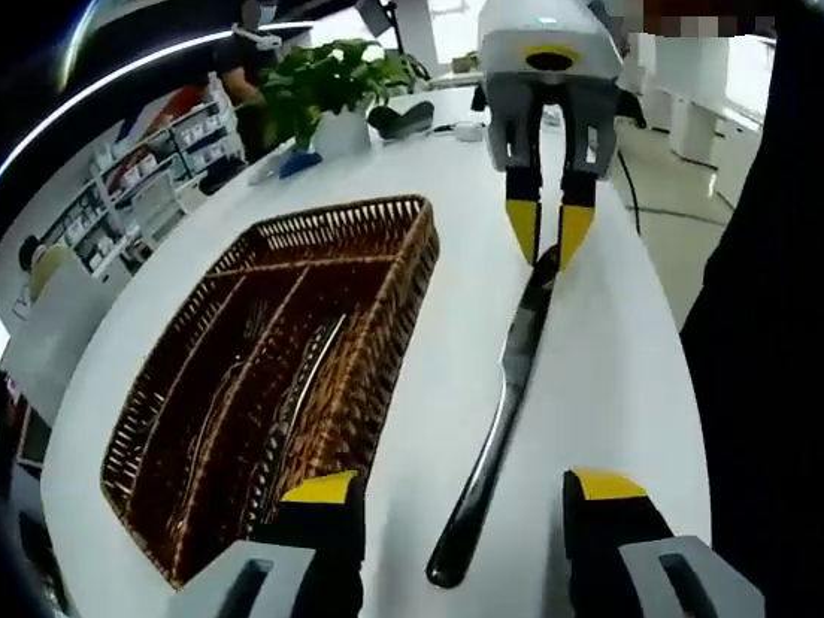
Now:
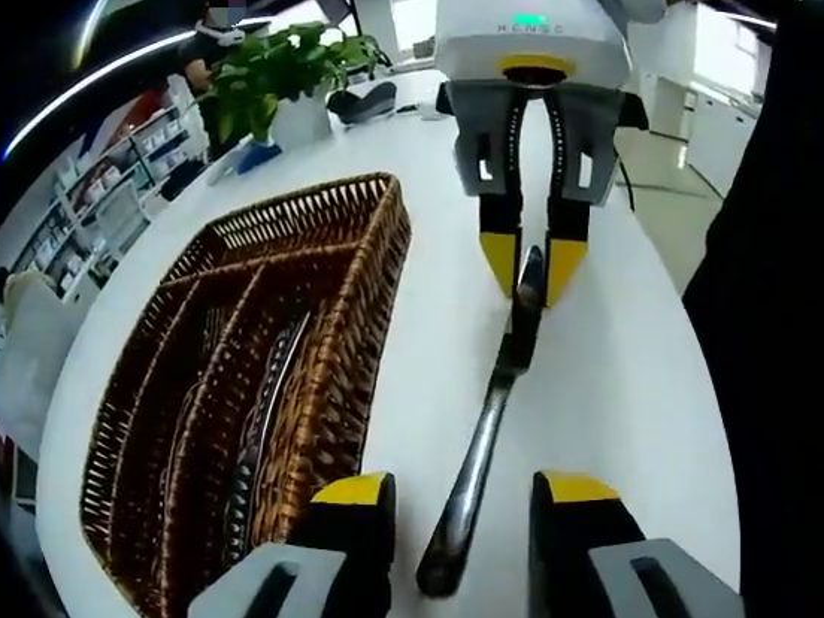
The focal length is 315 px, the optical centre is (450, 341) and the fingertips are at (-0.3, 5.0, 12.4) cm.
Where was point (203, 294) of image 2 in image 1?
[247, 288]
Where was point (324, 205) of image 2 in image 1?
[363, 219]
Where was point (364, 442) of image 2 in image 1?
[384, 423]
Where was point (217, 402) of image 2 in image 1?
[258, 379]
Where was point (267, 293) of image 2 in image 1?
[309, 292]
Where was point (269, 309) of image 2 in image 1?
[309, 306]
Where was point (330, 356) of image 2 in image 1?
[364, 346]
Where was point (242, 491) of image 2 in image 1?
[268, 460]
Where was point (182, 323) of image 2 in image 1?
[227, 311]
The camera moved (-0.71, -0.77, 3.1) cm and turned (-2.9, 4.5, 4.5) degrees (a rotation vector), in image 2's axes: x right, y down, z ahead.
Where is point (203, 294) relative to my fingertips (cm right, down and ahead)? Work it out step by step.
Match in image 1: (247, 288)
Lens distortion: too large to triangulate
Depth by eye ≈ 20.6 cm
Right of the camera ≈ -21.1 cm
Down from the camera ≈ -4.0 cm
Offset = (right, down, depth) − fingertips = (-21.1, -4.0, 20.6) − (-0.3, 5.0, 12.4) = (-20.8, -9.0, 8.2) cm
If I closed now, would that point be between the fingertips? no
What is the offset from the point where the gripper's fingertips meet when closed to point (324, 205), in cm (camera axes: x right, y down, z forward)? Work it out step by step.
Match in image 1: (363, 219)
Lens distortion: too large to triangulate
Depth by eye ≈ 25.3 cm
Right of the camera ≈ -11.5 cm
Down from the camera ≈ -12.5 cm
Offset = (right, down, depth) − fingertips = (-11.5, -12.5, 25.3) − (-0.3, 5.0, 12.4) = (-11.2, -17.5, 12.9) cm
If I closed now, would that point be between the fingertips? no
